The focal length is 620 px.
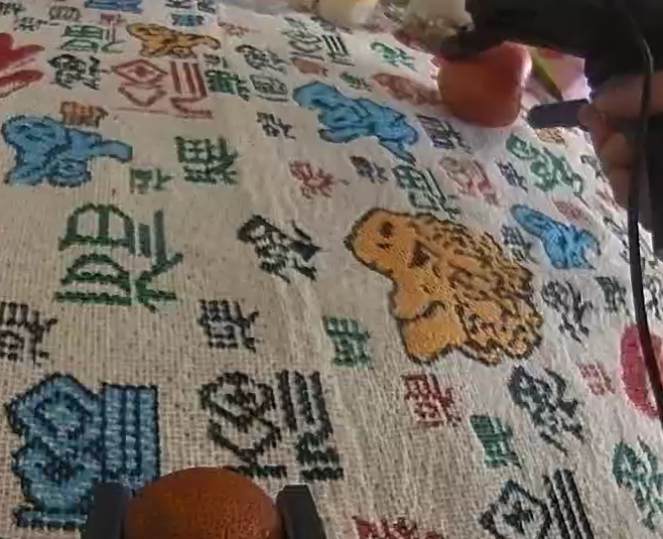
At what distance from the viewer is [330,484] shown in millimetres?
176

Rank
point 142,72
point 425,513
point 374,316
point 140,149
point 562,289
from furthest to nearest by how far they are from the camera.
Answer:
point 142,72 → point 562,289 → point 140,149 → point 374,316 → point 425,513

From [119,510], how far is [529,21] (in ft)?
0.932

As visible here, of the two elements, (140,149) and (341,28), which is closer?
(140,149)

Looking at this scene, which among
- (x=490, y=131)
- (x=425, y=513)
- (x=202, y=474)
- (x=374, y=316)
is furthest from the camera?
(x=490, y=131)

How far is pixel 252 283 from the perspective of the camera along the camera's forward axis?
22.6 centimetres

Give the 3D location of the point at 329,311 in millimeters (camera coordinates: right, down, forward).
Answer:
(-1, 15, 230)

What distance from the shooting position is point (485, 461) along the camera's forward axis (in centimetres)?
20.2

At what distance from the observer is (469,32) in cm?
33.3

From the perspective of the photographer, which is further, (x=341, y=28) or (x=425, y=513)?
(x=341, y=28)

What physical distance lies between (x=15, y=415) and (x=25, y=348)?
0.083 feet

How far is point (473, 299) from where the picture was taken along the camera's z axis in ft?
0.863

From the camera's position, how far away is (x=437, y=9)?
1.643ft

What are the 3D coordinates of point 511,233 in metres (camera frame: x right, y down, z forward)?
(0.096, -0.020, 0.320)

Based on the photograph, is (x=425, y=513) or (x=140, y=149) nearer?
(x=425, y=513)

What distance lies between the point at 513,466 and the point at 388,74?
12.09 inches

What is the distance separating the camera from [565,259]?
1.058ft

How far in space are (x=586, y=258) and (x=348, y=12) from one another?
0.276 m

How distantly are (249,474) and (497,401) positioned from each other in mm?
103

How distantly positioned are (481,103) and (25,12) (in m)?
0.304

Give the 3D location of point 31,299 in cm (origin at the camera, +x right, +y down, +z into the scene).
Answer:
(-9.9, 0.9, 18.9)

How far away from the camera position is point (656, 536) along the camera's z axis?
20.3cm

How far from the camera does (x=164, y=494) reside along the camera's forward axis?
99 mm
